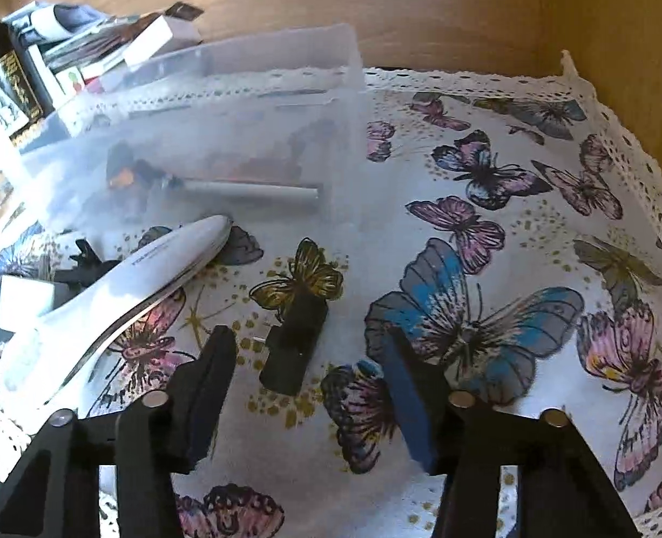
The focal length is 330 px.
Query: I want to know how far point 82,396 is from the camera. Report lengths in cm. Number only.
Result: 11.8
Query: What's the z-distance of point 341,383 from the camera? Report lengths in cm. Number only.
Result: 12.3
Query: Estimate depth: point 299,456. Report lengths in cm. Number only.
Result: 10.5
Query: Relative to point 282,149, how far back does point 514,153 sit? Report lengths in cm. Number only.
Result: 6.4
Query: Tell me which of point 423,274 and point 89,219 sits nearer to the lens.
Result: point 423,274
